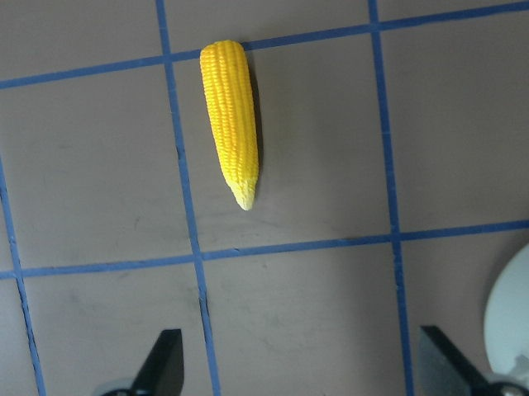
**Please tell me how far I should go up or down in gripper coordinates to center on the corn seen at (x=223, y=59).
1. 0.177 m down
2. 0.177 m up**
2

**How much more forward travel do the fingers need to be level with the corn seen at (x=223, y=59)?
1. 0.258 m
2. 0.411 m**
1

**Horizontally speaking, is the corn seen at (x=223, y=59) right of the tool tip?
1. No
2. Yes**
1

